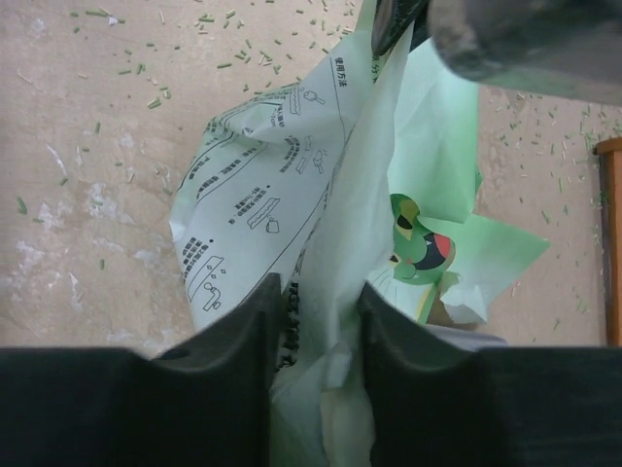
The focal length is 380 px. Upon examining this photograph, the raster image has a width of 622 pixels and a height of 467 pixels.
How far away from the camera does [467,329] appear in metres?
0.327

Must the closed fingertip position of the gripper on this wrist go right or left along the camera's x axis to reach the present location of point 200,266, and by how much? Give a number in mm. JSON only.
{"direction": "left", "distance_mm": 53}

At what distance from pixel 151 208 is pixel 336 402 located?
0.208 meters

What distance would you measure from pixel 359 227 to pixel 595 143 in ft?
1.241

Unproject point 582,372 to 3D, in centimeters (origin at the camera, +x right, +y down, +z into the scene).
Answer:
(2.3, 1.2, 3.3)

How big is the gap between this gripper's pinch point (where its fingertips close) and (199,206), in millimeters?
79

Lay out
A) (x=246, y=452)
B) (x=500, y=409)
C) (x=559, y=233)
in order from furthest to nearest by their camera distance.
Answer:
(x=559, y=233), (x=246, y=452), (x=500, y=409)

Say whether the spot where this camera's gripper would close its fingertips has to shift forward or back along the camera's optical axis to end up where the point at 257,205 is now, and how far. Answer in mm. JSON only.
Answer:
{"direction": "forward", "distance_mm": 42}

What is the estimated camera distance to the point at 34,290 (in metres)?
0.240

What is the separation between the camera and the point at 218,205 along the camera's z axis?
19.3cm

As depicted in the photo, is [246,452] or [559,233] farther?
[559,233]

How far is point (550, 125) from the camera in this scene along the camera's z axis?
0.361 metres

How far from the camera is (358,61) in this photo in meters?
0.199

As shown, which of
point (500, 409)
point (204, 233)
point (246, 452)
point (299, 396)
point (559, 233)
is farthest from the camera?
point (559, 233)

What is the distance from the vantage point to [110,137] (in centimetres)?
25.5

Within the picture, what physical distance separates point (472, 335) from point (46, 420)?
31.6cm

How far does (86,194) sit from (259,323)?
213mm

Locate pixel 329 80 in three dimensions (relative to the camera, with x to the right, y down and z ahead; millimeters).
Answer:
(7, -83, 201)

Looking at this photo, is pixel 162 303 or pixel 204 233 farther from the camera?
pixel 162 303

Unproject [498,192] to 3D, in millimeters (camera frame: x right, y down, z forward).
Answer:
(163, -42, 342)

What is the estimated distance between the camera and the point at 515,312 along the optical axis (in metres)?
0.343

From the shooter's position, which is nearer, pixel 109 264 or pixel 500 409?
pixel 500 409

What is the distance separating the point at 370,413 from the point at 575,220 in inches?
14.73

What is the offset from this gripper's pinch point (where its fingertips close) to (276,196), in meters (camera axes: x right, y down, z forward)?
(-0.020, -0.037, 0.044)

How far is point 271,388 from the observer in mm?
110

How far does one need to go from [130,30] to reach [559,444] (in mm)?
317

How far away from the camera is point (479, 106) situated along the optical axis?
338mm
